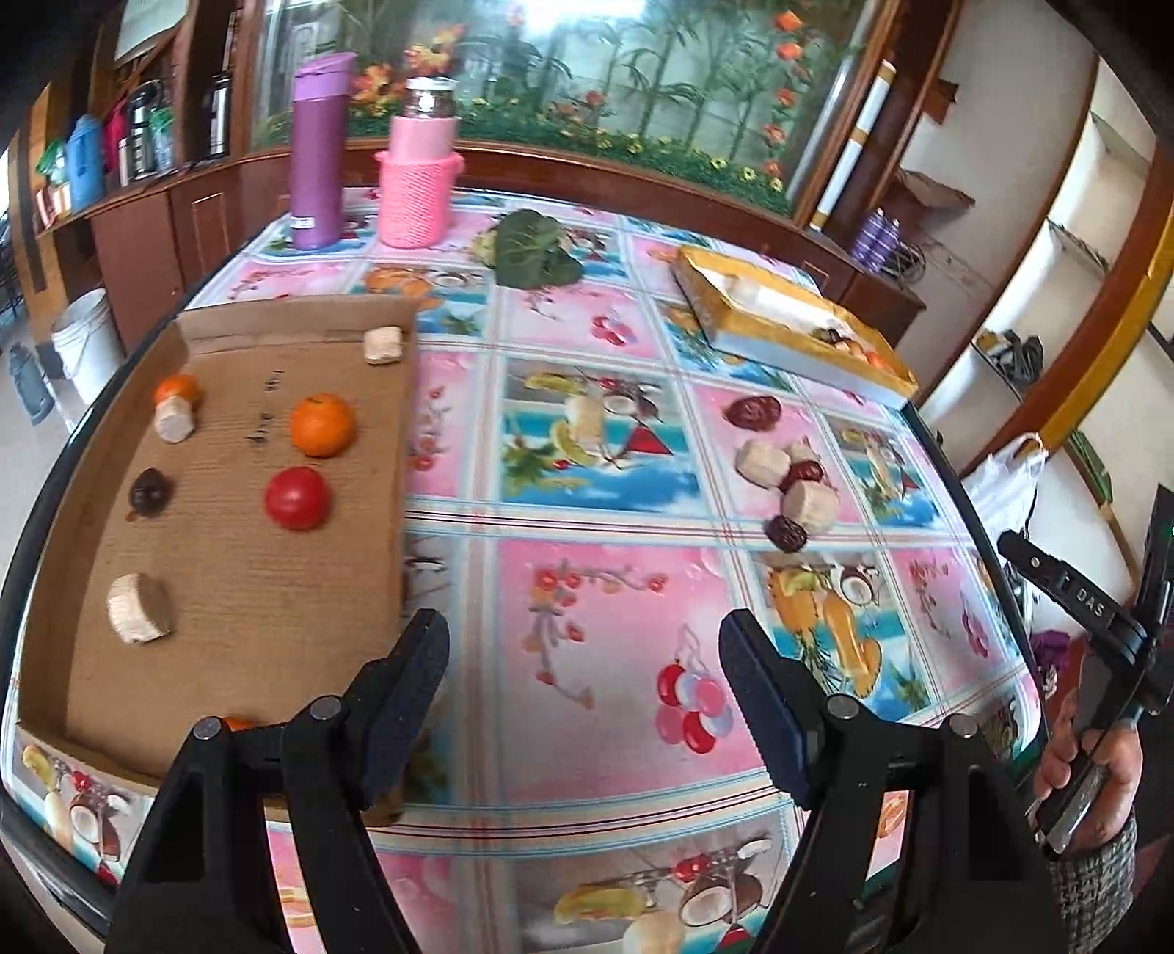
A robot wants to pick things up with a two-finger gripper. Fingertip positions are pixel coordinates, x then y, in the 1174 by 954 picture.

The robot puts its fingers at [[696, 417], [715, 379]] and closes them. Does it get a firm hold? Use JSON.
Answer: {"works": false, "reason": "misses"}

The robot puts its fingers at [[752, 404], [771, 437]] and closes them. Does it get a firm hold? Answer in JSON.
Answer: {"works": true}

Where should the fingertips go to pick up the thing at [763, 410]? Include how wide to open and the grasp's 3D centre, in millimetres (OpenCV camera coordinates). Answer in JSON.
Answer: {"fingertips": [[737, 395], [763, 444]], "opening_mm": 55, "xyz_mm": [128, -58, 330]}

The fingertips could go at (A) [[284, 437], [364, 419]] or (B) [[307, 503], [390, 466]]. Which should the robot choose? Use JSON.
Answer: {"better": "A", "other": "misses"}

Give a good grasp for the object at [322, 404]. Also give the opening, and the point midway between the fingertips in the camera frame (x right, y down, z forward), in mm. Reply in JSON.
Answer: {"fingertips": [[285, 453], [362, 420]], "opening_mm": 49, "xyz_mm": [-144, -32, 219]}

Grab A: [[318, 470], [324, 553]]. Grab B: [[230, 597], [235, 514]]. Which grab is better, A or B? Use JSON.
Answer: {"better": "A", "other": "misses"}

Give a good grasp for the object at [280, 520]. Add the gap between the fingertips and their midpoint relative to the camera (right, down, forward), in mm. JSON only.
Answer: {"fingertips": [[236, 509], [373, 511]], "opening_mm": 77, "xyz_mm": [-139, 8, 189]}

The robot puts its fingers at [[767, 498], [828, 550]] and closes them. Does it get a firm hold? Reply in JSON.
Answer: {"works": true}

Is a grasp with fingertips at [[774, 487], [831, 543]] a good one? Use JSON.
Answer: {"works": true}

